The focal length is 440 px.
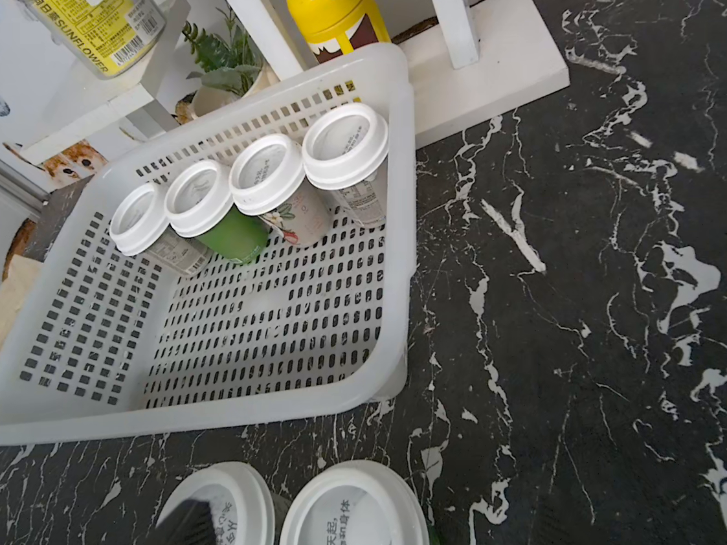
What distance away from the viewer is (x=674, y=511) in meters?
0.208

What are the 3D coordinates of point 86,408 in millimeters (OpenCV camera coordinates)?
(-240, 110, 385)

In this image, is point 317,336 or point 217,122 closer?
point 317,336

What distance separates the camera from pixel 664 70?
1.089 feet

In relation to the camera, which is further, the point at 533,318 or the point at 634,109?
the point at 634,109

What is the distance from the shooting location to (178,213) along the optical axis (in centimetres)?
37.7

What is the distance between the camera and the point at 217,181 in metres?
0.378

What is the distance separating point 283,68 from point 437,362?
0.293 m

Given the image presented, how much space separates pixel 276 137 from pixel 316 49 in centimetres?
10.1

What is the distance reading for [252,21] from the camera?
14.88 inches

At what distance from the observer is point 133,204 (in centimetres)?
44.0

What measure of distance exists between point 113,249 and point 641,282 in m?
0.462

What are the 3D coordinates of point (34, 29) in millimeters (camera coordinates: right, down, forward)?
(-432, -299, 582)

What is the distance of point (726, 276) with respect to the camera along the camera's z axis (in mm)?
245

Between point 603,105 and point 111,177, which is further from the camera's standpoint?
point 111,177

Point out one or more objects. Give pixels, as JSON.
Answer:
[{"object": "white lattice basket", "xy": [201, 410]}]

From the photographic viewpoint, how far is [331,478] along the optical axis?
21.2 centimetres

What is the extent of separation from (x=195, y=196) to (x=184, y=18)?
0.175 metres
